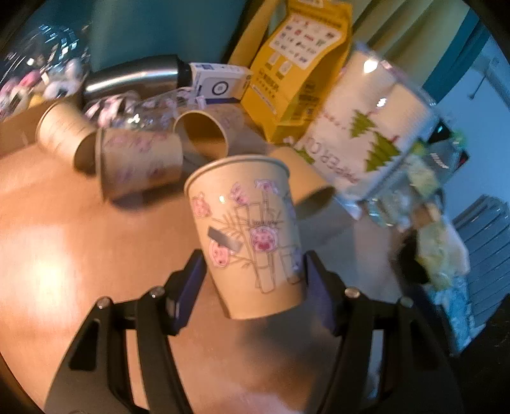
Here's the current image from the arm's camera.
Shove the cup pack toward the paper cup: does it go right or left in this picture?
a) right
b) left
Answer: b
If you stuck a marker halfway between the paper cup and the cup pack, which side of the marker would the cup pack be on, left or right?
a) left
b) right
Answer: b
